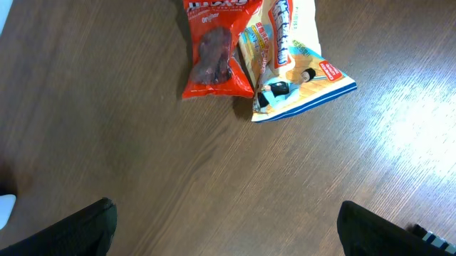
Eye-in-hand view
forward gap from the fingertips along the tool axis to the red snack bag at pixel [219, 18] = 9.8 inches
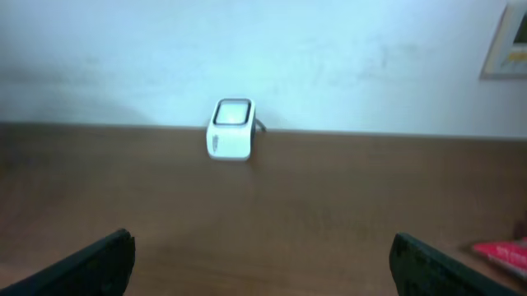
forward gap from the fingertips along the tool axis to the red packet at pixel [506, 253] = 5.8 inches
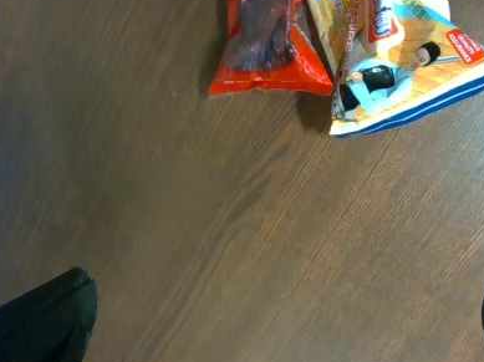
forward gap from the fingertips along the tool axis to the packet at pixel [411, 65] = 8.6 inches
